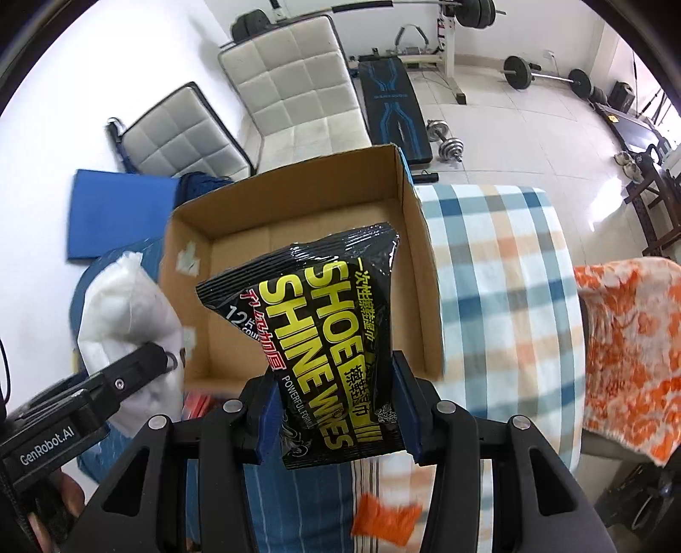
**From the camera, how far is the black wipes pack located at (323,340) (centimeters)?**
approximately 9.4 cm

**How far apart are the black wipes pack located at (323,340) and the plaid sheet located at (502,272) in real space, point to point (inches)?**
approximately 11.9 in

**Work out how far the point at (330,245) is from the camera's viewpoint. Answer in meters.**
approximately 0.096 m

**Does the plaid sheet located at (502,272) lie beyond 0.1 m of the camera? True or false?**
true

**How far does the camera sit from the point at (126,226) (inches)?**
approximately 24.2 in

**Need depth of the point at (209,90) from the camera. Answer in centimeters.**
approximately 62.2 cm

